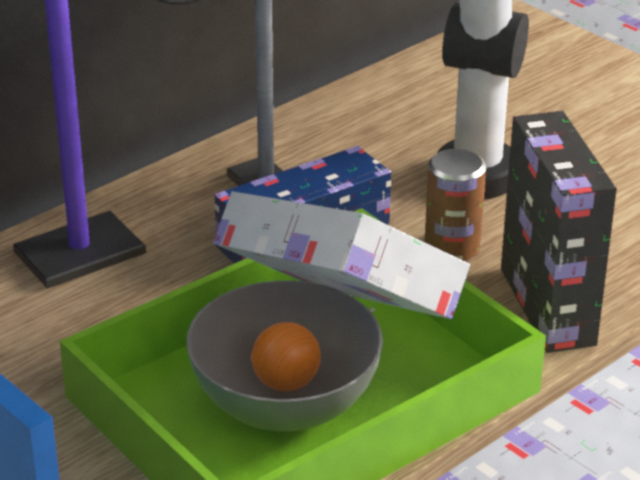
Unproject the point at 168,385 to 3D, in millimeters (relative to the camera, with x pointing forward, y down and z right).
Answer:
(1777, 154, -160)

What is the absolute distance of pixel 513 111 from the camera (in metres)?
2.256

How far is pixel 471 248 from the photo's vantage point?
195.8 centimetres

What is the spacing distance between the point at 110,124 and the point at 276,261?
486 mm

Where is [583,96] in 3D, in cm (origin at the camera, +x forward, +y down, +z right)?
(229.0, -19.5, 35.9)

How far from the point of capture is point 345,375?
69.46 inches

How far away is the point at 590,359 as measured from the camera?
71.78 inches

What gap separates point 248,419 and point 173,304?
0.187m

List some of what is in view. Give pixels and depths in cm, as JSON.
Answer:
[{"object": "bowl", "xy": [263, 308], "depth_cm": 179.8}]

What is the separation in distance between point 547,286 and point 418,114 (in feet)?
1.686

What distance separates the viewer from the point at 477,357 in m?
1.818

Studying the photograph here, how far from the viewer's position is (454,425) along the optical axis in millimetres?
1703

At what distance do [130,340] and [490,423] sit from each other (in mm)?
387

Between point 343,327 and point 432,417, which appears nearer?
point 432,417

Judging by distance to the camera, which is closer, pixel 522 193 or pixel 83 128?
pixel 522 193

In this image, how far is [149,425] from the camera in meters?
1.616

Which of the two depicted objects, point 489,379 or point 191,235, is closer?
point 489,379

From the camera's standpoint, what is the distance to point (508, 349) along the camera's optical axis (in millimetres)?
1714
